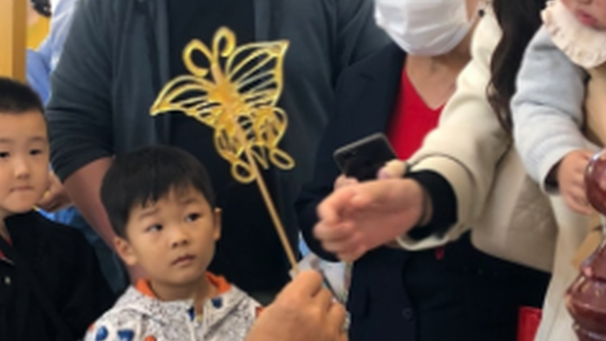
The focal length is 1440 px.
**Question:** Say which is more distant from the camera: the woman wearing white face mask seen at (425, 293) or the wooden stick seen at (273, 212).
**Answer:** The woman wearing white face mask.

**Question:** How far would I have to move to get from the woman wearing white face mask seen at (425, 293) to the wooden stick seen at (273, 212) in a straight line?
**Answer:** 0.44 meters.

